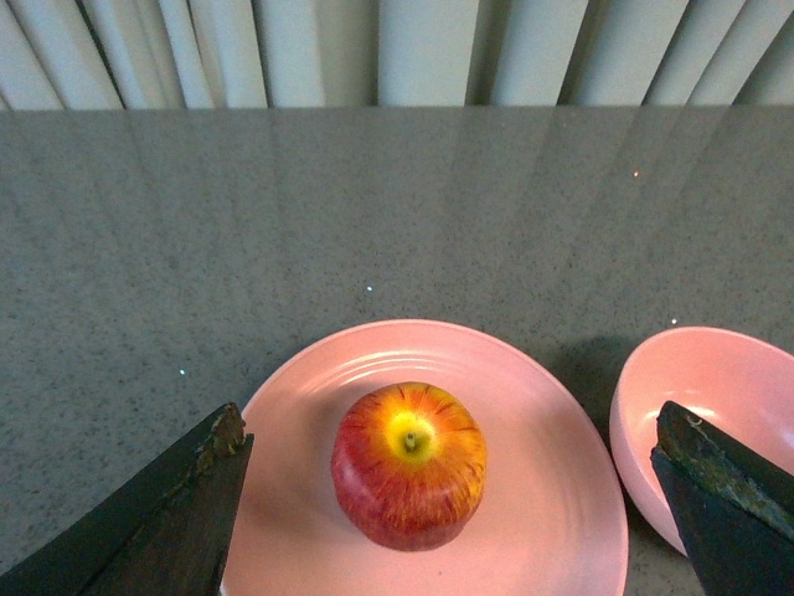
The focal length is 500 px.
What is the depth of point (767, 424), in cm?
28.3
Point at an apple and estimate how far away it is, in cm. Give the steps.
Pixel: (410, 453)
Endpoints: (408, 383), (408, 550)
Apparent span = 550 - 383 = 167 px
Real span ≈ 7.0 cm
Depth = focal length · real span / apparent span = 500 · 7.0 / 167 = 21.0 cm
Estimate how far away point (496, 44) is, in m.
0.520
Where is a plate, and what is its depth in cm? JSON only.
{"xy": [547, 533], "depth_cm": 24.9}
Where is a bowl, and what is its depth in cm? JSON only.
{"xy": [726, 375], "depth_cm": 28.8}
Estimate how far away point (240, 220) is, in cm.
39.8
